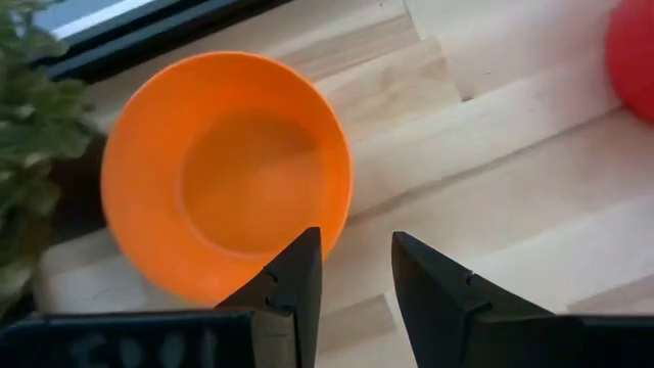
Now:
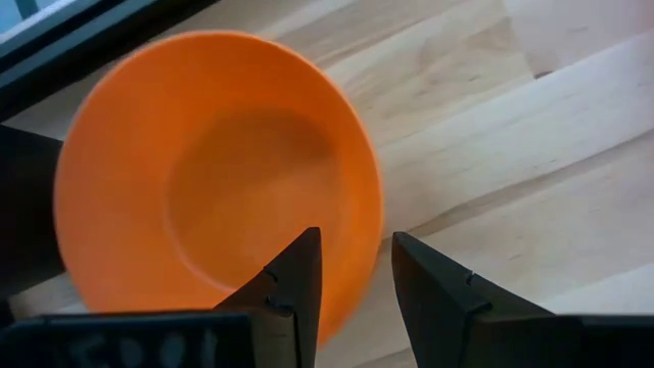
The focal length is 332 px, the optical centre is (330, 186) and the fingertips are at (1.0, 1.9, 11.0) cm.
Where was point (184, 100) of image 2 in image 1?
[199, 100]
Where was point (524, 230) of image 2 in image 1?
[452, 210]
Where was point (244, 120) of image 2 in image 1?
[245, 119]
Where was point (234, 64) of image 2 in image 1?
[244, 76]
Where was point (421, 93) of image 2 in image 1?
[381, 107]
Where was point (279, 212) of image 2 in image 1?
[269, 191]
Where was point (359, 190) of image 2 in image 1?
[334, 177]
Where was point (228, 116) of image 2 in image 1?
[232, 115]
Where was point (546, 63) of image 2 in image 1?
[469, 91]
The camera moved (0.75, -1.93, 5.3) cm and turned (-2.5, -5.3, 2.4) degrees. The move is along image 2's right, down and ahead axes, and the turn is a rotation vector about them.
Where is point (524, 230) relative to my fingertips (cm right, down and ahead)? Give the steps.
Match in image 1: (452, 210)
Lens distortion: small
With the camera's turn undone = (452, 210) rotated by (2.5, 5.3, -2.4) degrees = (489, 190)
Parallax in y = 190 − 230 = -40 px
Pixels from centre = 190 − 186 = 4 px
Depth = (focal length × move down − pixels from centre × move ahead) / parallax = (332 × (-1.93) − 4 × 5.3) / (-40) = (-640.76 − 21.2) / (-40) = -661.96 / (-40) = 16.5 cm
Right of the camera = (x − centre x) × depth / focal length = (524 − 330) × 16.5 / 332 = 9.6 cm
Down from the camera = (y − centre y) × depth / focal length = (230 − 186) × 16.5 / 332 = 2.2 cm
Offset = (right, down, depth) − fingertips = (9.6, 2.2, 16.5) − (1.0, 1.9, 11.0) = (8.6, 0.3, 5.5) cm
If I closed now, would that point be between the fingertips? no
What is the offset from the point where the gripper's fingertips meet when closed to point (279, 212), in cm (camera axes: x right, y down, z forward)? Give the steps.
Match in image 1: (269, 191)
Lens distortion: small
With the camera's turn undone = (269, 191) rotated by (2.5, 5.3, -2.4) degrees = (300, 178)
Parallax in y = 178 − 212 = -34 px
Pixels from centre = 178 − 186 = -8 px
Depth = (focal length × move down − pixels from centre × move ahead) / parallax = (332 × (-1.93) − (-8) × 5.3) / (-34) = (-640.76 − (-42.4)) / (-34) = -598.36 / (-34) = 17.6 cm
Right of the camera = (x − centre x) × depth / focal length = (279 − 330) × 17.6 / 332 = -2.7 cm
Down from the camera = (y − centre y) × depth / focal length = (212 − 186) × 17.6 / 332 = 1.4 cm
Offset = (right, down, depth) − fingertips = (-2.7, 1.4, 17.6) − (1.0, 1.9, 11.0) = (-3.7, -0.5, 6.6) cm
If I closed now, would that point be between the fingertips? no
